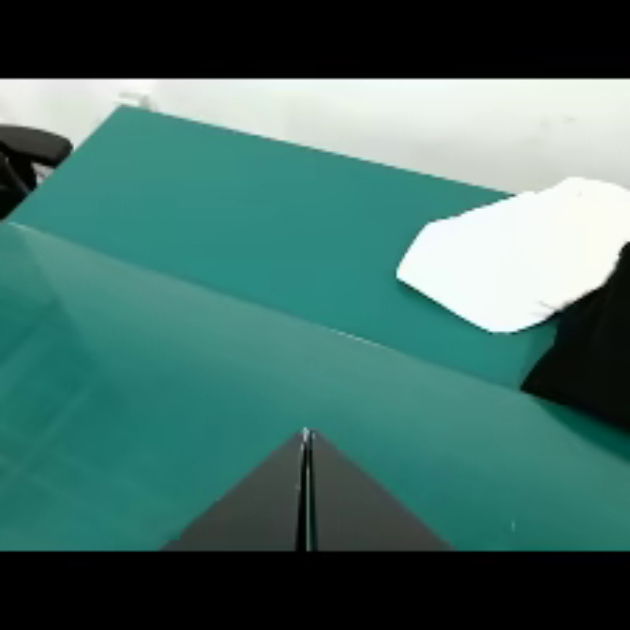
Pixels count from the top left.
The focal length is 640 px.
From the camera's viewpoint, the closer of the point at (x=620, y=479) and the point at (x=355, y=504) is the point at (x=355, y=504).
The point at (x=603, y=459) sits 25.3 in from the camera.
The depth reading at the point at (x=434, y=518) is 24.4 in.
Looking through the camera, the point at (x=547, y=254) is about 32.8 in away.
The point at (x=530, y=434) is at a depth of 26.3 in.
